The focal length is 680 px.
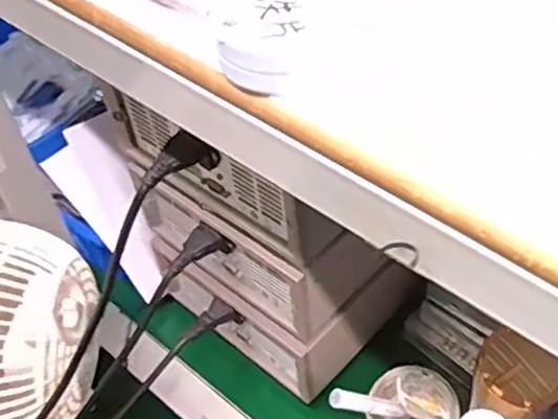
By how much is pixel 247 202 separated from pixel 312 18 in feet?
0.736

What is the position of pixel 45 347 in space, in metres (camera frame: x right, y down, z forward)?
(-0.182, 0.109, 0.572)

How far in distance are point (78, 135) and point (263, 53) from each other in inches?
20.31

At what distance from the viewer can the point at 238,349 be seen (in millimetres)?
693

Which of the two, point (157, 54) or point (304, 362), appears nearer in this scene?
point (157, 54)

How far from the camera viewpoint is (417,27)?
0.349m

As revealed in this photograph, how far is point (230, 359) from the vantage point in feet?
2.341

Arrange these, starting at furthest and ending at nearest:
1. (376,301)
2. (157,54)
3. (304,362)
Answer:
(376,301), (304,362), (157,54)

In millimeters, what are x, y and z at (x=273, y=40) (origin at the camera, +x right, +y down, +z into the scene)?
(-2, -78, 315)

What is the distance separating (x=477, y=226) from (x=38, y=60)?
3.044ft

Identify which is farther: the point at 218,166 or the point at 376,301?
the point at 376,301

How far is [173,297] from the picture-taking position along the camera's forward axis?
30.25 inches

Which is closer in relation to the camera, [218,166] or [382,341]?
[218,166]

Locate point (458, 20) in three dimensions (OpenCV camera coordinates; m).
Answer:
(0.099, -0.104, 0.363)

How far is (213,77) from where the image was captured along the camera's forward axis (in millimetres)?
347

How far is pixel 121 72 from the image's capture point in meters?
0.618

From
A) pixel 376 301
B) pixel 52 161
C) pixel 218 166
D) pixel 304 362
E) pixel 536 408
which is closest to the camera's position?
pixel 536 408

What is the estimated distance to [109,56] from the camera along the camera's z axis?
1.971 ft

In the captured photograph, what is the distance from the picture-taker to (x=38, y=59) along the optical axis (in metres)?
1.054

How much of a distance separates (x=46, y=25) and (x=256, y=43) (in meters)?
0.300

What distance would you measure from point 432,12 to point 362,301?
13.80 inches

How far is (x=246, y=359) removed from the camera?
711 millimetres

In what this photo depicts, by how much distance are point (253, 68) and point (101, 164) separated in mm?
529
